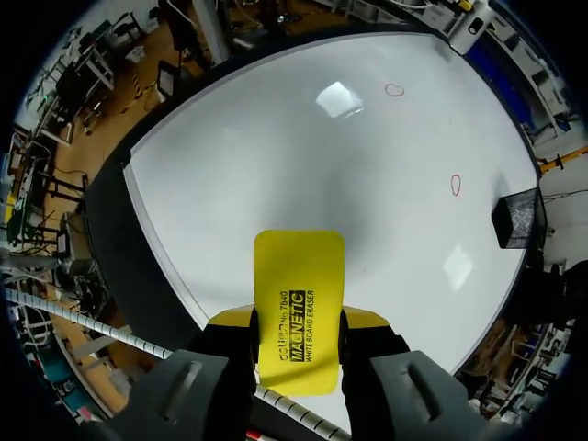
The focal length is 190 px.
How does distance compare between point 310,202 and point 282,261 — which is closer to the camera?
point 282,261

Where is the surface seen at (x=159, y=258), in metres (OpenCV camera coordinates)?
(-0.158, 0.038, 0.176)

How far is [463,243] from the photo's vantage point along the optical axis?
0.190 metres

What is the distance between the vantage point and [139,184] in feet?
0.601

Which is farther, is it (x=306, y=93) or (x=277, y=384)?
(x=306, y=93)

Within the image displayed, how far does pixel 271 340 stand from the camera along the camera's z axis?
3.38 inches

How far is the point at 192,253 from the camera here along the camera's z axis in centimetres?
17.9

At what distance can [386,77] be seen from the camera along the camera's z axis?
0.211 metres

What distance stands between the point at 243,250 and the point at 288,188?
0.075 meters

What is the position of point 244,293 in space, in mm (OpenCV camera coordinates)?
(-53, 68, 177)

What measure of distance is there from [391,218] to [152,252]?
0.893 feet

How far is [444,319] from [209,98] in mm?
428

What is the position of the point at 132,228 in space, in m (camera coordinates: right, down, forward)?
(-0.209, 0.004, 0.178)

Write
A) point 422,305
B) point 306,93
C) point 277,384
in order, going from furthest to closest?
point 306,93 → point 422,305 → point 277,384

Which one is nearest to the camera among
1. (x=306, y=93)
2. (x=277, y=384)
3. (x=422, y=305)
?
(x=277, y=384)

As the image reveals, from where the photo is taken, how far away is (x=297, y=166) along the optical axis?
0.626 ft

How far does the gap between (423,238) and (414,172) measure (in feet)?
0.258

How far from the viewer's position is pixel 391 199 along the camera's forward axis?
0.627 ft

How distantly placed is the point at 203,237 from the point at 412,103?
1.081 ft

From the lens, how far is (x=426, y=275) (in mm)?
184

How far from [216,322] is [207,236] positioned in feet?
0.404

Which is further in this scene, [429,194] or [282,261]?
[429,194]

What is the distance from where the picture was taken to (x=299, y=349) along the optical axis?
0.085 meters
